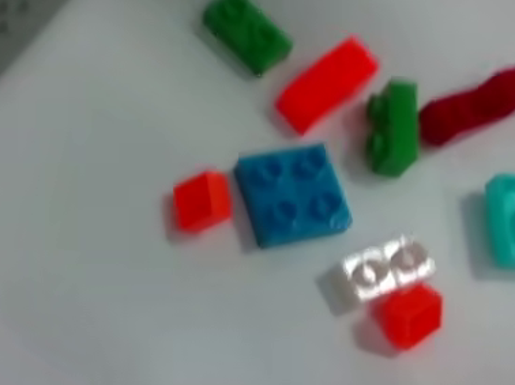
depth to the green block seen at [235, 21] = 295 mm
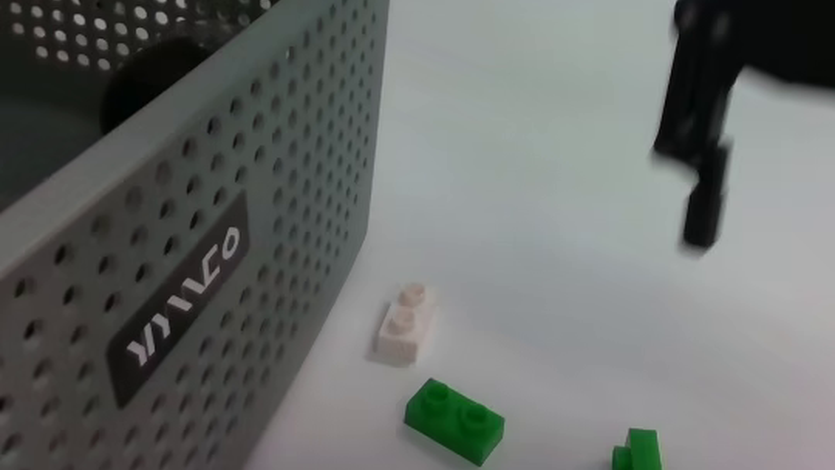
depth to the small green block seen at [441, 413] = 322 mm
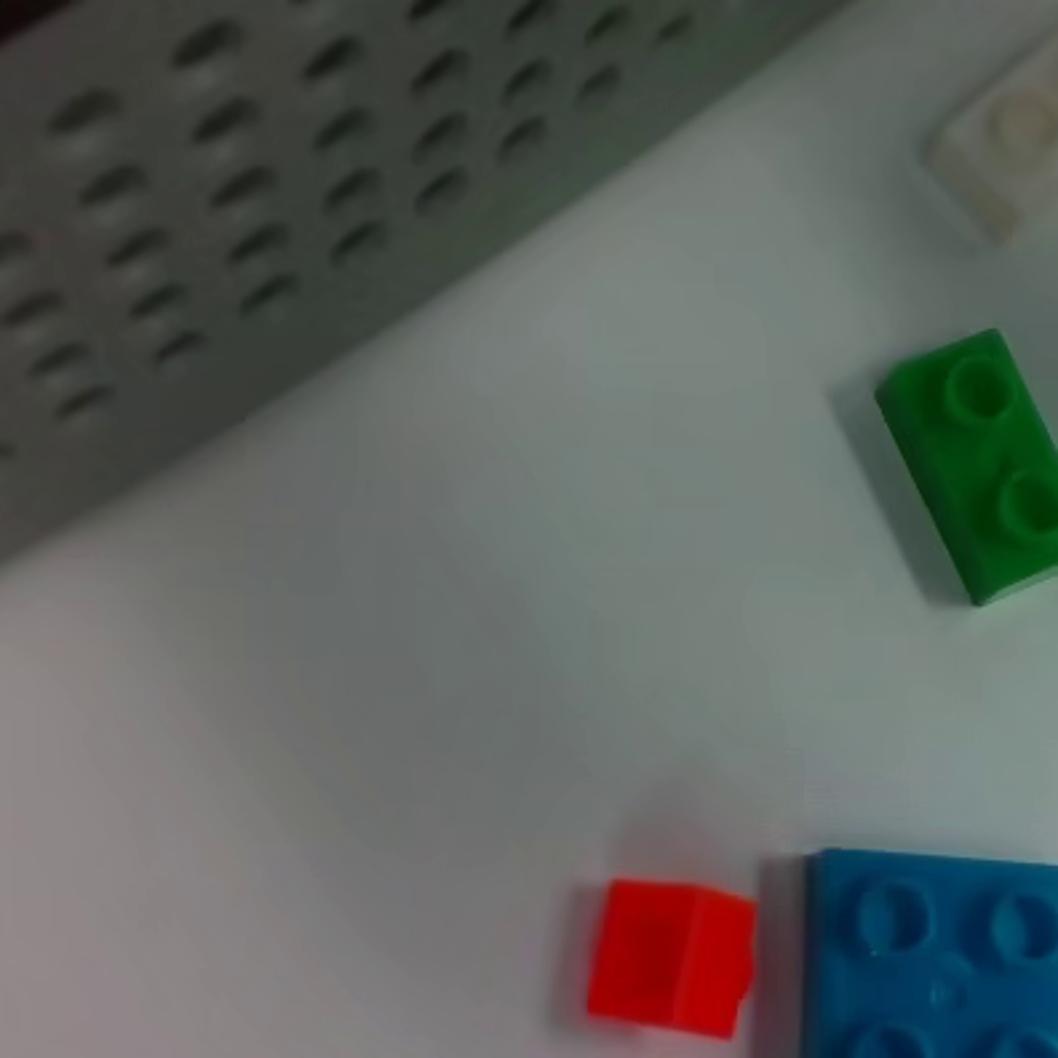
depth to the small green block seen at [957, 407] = 198 mm
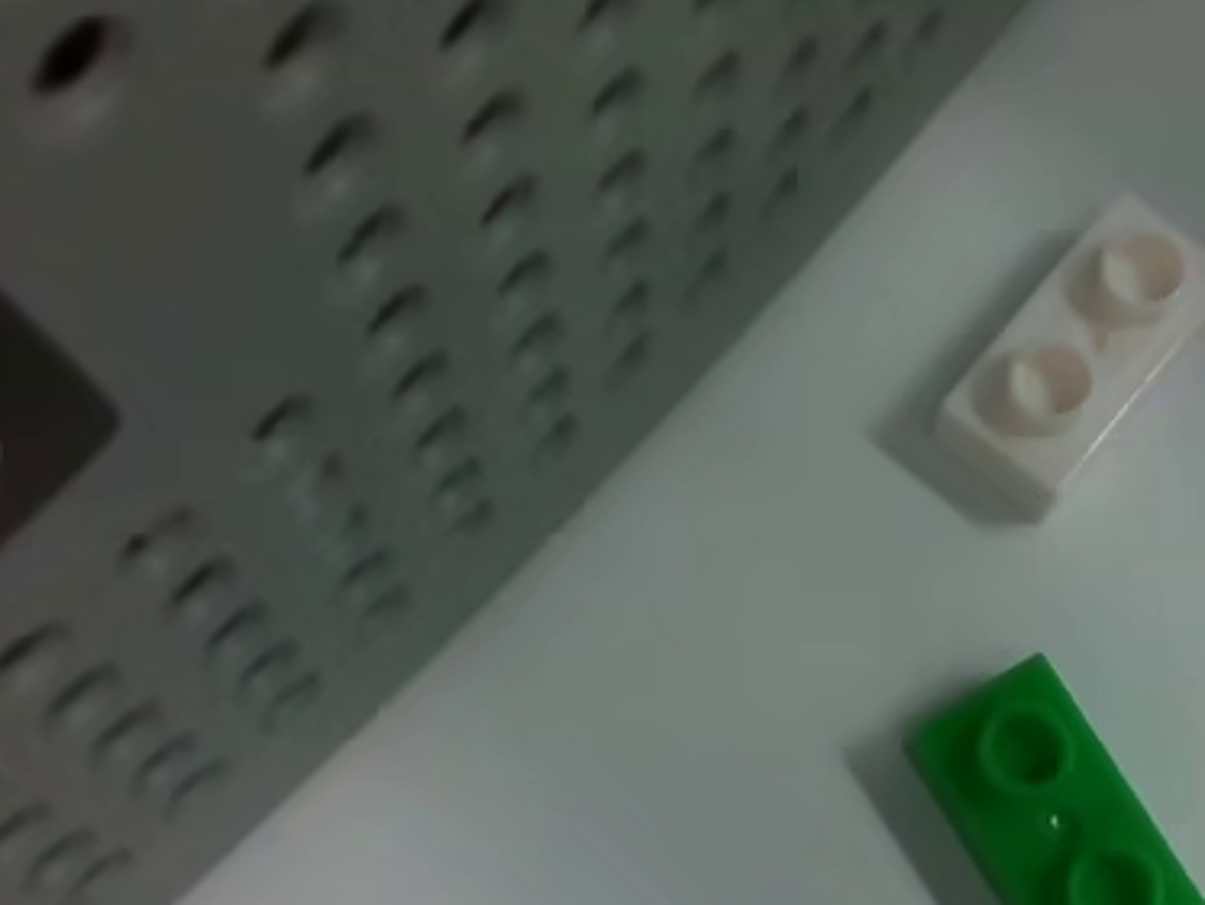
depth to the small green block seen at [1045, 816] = 191 mm
